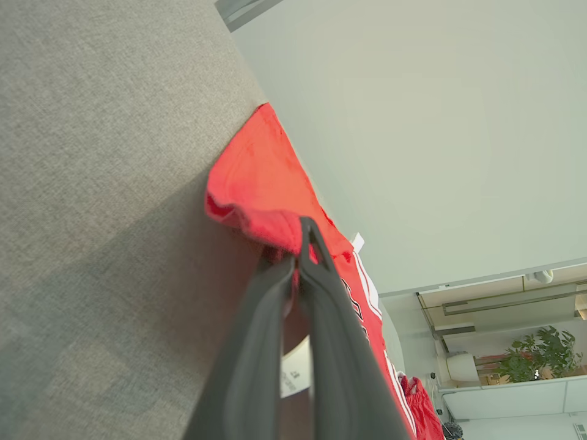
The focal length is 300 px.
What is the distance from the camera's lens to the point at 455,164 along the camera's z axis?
0.706 metres

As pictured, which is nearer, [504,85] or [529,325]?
[504,85]

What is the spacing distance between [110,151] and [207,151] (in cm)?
7.5

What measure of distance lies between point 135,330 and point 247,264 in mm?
98

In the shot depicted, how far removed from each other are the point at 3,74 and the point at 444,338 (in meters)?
5.105

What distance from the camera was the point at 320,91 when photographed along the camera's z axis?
0.647 metres

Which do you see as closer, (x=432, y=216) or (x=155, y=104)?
(x=155, y=104)

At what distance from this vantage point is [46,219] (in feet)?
0.400

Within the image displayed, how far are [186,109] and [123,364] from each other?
16.7 centimetres

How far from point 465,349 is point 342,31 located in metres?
4.904

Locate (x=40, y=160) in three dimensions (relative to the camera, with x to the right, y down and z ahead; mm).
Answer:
(-111, -26, 124)

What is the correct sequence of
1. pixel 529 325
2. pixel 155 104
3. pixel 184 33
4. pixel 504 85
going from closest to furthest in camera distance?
pixel 155 104 → pixel 184 33 → pixel 504 85 → pixel 529 325

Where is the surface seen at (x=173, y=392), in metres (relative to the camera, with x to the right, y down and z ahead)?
(-0.064, 0.092, 0.157)

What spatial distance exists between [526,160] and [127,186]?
0.812 meters

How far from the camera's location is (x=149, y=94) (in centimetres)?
18.6

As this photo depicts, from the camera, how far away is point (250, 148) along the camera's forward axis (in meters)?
0.275

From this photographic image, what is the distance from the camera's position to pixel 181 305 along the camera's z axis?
6.78 inches

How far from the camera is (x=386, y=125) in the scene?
672 mm

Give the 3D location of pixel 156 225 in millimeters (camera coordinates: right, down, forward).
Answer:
(-78, 3, 167)

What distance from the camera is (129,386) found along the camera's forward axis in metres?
0.140

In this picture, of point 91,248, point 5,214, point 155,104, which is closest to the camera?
point 5,214

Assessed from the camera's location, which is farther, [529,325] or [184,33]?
[529,325]

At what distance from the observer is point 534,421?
3239 mm
